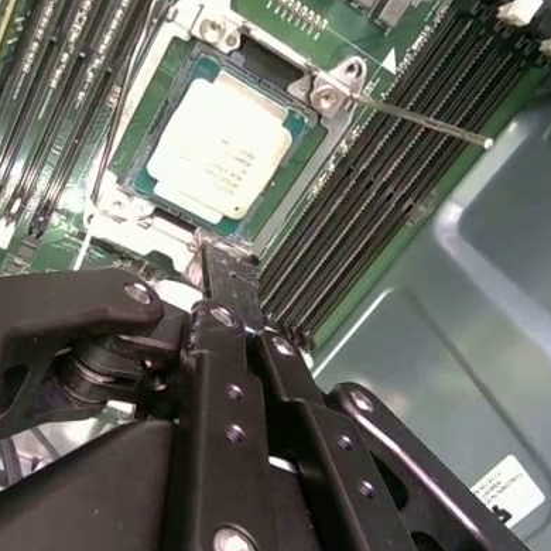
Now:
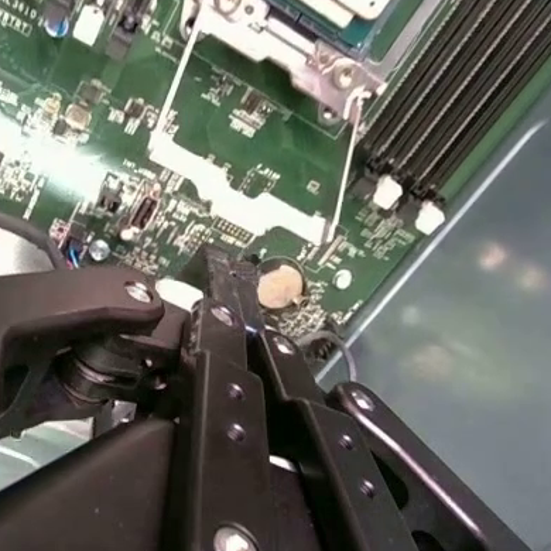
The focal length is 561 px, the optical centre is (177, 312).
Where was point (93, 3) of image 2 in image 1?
[7, 215]
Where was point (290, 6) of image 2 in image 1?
[171, 208]
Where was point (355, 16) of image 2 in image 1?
[224, 216]
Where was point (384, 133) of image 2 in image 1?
[263, 292]
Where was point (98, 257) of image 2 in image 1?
hidden
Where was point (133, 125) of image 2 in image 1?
hidden
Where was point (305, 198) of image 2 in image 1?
hidden
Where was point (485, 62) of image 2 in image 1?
[340, 241]
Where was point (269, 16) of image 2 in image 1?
[154, 215]
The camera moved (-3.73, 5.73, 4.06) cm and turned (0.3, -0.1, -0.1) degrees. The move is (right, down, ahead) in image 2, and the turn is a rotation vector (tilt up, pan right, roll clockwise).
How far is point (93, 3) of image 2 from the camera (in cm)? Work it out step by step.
In image 1: (7, 215)
Lens distortion: small
Corrected for the turn = (7, 215) rotated by (-0.3, 0.1, 0.1) degrees = (8, 218)
Shift in y = 218 − 3 = 215 px
Pixels from centre = 218 − 312 = -94 px
Depth = (focal length × move down − pixels from centre × move ahead) ÷ shift = (561 × 5.73 − (-94) × 4.06) ÷ 215 = (3214.53 − (-381.64)) ÷ 215 = 3596.17 ÷ 215 = 16.7 cm
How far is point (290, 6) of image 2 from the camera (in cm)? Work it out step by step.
In image 1: (171, 208)
Lens distortion: small
Corrected for the turn = (171, 208) rotated by (-0.3, 0.1, 0.1) degrees = (172, 211)
Shift in y = 211 − 6 = 205 px
Pixels from centre = 211 − 312 = -101 px
Depth = (focal length × move down − pixels from centre × move ahead) ÷ shift = (561 × 5.73 − (-101) × 4.06) ÷ 205 = (3214.53 − (-410.06)) ÷ 205 = 3624.59 ÷ 205 = 17.7 cm
